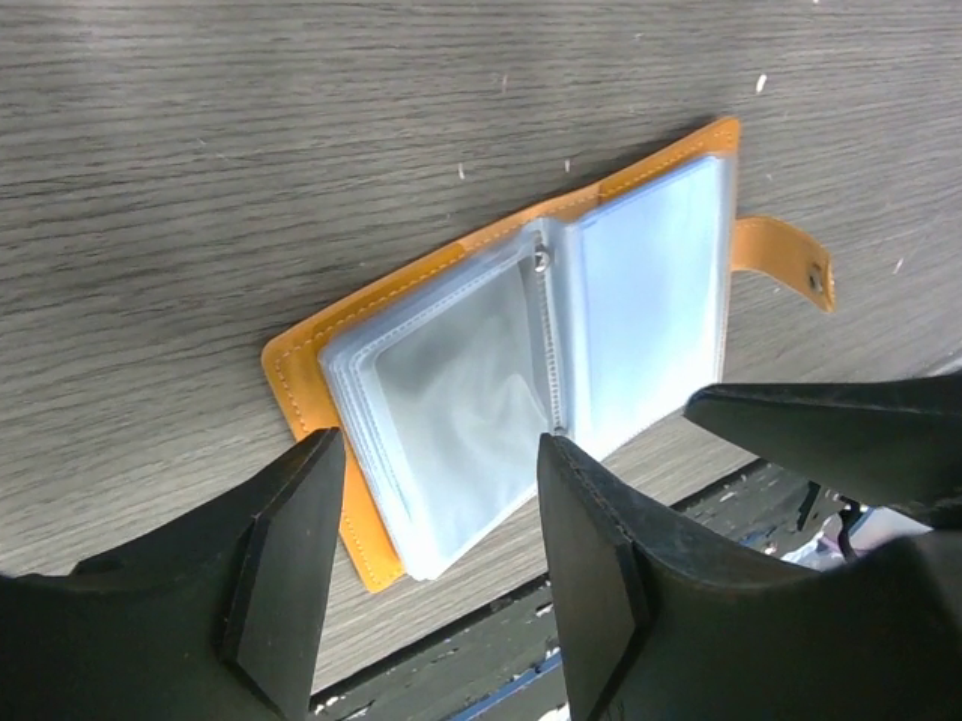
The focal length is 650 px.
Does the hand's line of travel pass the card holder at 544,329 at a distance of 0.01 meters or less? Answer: no
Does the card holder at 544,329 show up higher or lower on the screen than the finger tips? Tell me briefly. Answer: In the frame, the card holder at 544,329 appears higher than the finger tips.
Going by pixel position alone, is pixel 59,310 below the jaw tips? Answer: No.
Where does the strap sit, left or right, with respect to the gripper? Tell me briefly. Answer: Easy: right.
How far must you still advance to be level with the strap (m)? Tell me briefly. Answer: 0.100 meters more.
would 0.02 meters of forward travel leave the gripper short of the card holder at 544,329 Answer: yes
